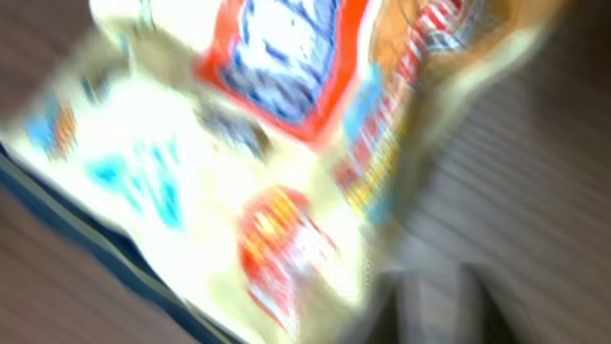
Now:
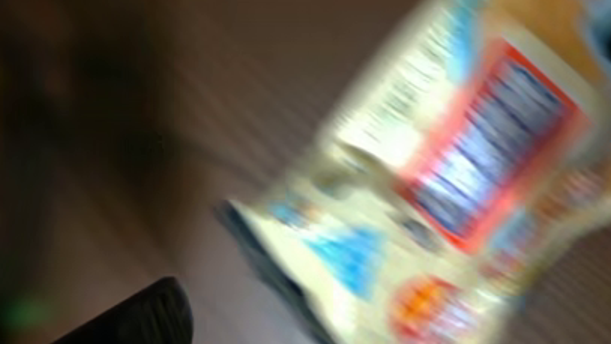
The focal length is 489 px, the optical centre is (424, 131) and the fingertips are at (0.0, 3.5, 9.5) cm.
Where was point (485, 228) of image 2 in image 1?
[326, 105]
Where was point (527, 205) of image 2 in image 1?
[377, 59]
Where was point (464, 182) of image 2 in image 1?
[282, 39]
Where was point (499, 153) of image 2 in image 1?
out of view
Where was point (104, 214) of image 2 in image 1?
out of view
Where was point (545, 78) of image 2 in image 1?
out of view
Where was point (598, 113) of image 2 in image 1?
out of view
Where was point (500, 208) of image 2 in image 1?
[340, 71]
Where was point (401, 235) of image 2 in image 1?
[216, 139]
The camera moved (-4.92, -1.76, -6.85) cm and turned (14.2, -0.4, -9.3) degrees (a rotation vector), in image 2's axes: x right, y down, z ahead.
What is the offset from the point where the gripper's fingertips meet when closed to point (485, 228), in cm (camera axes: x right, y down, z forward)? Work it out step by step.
Same point in image 1: (326, 105)
Lens distortion: small
Without the rotation = (326, 105) rotated by (-14.2, 0.4, 9.3) degrees = (324, 211)
Parallax in x = 324 − 485 = -161 px
Pixels from centre = 324 − 424 = -100 px
Depth = (focal length × move right − pixels from centre × move ahead) / parallax = (489 × (-4.92) − (-100) × (-6.85)) / (-161) = (-2405.88 − 685) / (-161) = -3090.88 / (-161) = 19.2 cm
Right of the camera = (x − centre x) × depth / focal length = (485 − 424) × 19.2 / 489 = 2.4 cm
Down from the camera = (y − centre y) × depth / focal length = (228 − 131) × 19.2 / 489 = 3.8 cm
From the fingertips = (right, down, depth) − fingertips = (2.4, 3.8, 19.2) − (0.0, 3.5, 9.5) = (2.4, 0.3, 9.7) cm
Between the fingers? no
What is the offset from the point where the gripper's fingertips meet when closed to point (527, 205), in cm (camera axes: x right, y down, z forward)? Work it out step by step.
Same point in image 1: (377, 59)
Lens distortion: small
Without the rotation = (377, 59) rotated by (-14.2, 0.4, 9.3) degrees = (383, 174)
Parallax in x = 383 − 527 = -144 px
Pixels from centre = 383 − 424 = -41 px
Depth = (focal length × move right − pixels from centre × move ahead) / parallax = (489 × (-4.92) − (-41) × (-6.85)) / (-144) = (-2405.88 − 280.85) / (-144) = -2686.73 / (-144) = 18.7 cm
Right of the camera = (x − centre x) × depth / focal length = (527 − 424) × 18.7 / 489 = 3.9 cm
Down from the camera = (y − centre y) × depth / focal length = (205 − 131) × 18.7 / 489 = 2.8 cm
From the fingertips = (right, down, depth) − fingertips = (3.9, 2.8, 18.7) − (0.0, 3.5, 9.5) = (3.9, -0.7, 9.2) cm
Between the fingers? no
